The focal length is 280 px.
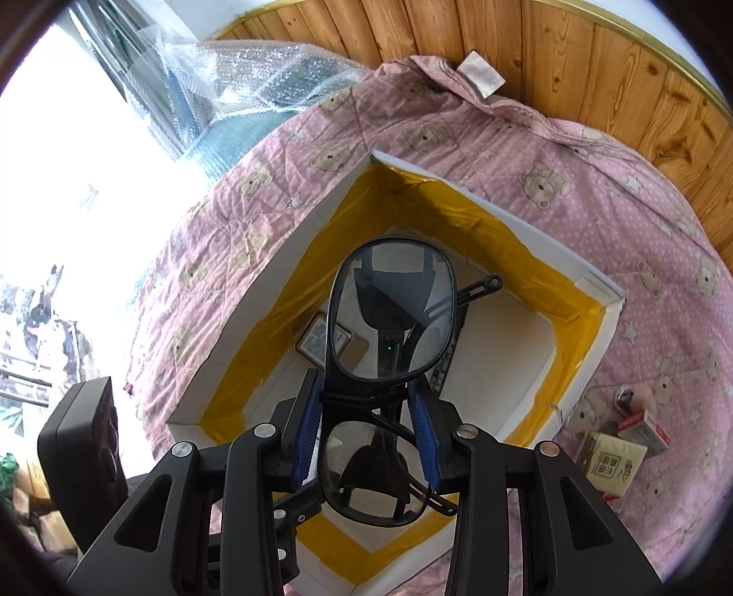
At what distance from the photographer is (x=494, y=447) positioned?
0.220 ft

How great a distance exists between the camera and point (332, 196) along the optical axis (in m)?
0.216

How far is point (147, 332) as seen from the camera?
0.423m

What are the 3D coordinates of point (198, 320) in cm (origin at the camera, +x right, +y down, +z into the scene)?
(-24.9, 2.5, 37.6)

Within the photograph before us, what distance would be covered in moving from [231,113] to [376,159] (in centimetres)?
65.0

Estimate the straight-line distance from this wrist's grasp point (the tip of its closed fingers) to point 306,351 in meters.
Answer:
0.137

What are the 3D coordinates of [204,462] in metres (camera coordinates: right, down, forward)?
(-0.047, 0.047, 0.065)

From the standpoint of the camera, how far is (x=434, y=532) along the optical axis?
0.490 feet

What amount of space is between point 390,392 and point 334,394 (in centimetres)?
2.2

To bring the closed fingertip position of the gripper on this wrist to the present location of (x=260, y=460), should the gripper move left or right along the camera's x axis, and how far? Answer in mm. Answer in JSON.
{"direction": "left", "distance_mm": 29}

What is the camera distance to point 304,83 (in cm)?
42.2

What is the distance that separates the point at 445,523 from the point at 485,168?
0.367 m

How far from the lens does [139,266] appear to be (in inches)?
19.94

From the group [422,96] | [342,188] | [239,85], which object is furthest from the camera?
[239,85]

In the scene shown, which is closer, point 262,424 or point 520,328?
point 262,424

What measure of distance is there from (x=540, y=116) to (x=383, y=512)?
432mm

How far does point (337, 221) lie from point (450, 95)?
12.42 inches

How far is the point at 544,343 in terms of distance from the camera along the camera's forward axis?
0.763 ft

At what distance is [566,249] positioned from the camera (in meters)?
0.146

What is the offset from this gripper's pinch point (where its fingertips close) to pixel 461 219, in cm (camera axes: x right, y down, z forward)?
(7.7, -10.4, 8.0)

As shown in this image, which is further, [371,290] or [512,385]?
[512,385]

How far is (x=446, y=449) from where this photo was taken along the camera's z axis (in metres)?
0.072

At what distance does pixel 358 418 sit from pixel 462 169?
0.318 m

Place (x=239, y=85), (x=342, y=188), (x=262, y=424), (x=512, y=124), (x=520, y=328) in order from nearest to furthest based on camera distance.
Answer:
(x=262, y=424) → (x=342, y=188) → (x=520, y=328) → (x=512, y=124) → (x=239, y=85)

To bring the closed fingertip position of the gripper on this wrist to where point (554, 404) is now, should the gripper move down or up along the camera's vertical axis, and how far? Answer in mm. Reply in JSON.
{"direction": "down", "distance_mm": 27}

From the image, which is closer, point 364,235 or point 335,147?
point 364,235

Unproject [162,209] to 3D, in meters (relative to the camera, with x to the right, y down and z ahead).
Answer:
(-0.502, -0.236, 0.551)
